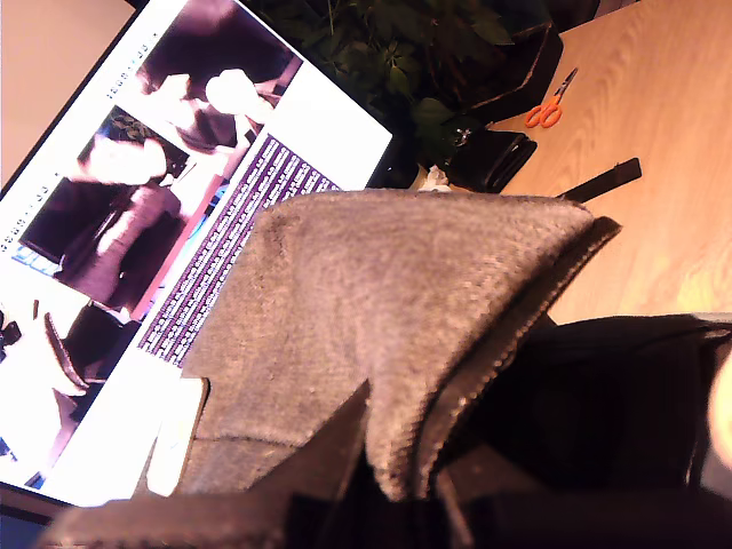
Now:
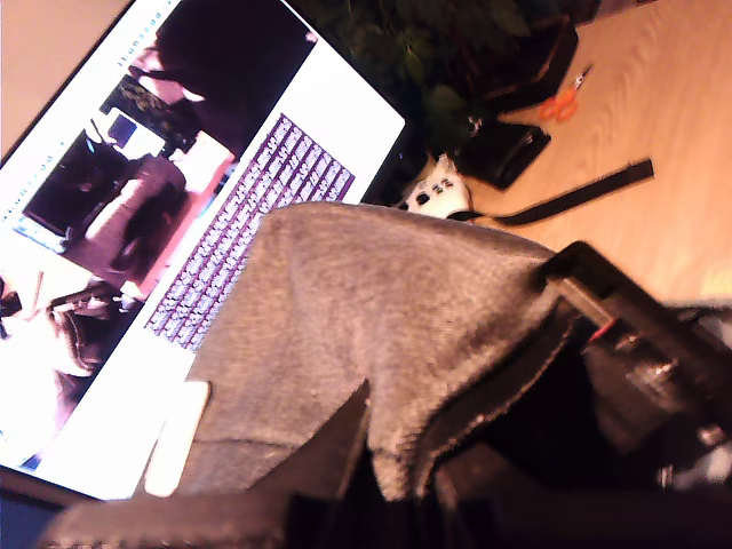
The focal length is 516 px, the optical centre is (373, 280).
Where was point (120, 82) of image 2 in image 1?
[110, 113]
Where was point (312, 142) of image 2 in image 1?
[301, 160]
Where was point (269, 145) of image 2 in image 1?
[257, 166]
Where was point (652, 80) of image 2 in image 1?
[633, 84]
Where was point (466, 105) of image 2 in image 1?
[454, 116]
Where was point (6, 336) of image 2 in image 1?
[5, 357]
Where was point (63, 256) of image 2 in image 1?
[60, 282]
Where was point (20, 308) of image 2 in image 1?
[19, 336]
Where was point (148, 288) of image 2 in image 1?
[143, 310]
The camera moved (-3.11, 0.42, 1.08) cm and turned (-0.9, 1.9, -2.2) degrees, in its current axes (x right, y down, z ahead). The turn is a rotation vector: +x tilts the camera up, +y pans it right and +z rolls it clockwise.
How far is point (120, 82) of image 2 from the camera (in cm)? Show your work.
Match in image 1: (110, 113)
Lens distortion: small
Without the rotation = (110, 113) rotated by (0.9, -1.9, 2.2) degrees = (94, 90)
Parallax in x = 94 − 120 = -26 px
Pixels from centre = 94 − 373 = -279 px
Depth = (focal length × move right − pixels from centre × move ahead) ÷ parallax = (516 × (-3.11) − (-279) × 1.08) ÷ (-26) = (-1604.76 − (-301.32)) ÷ (-26) = -1303.44 ÷ (-26) = 50.1 cm
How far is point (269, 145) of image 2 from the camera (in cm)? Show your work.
Match in image 1: (257, 166)
Lens distortion: small
Without the rotation = (257, 166) rotated by (0.9, -1.9, 2.2) degrees = (243, 152)
Parallax in x = 243 − 269 = -26 px
Pixels from centre = 243 − 373 = -130 px
Depth = (focal length × move right − pixels from centre × move ahead) ÷ parallax = (516 × (-3.11) − (-130) × 1.08) ÷ (-26) = (-1604.76 − (-140.4)) ÷ (-26) = -1464.36 ÷ (-26) = 56.3 cm
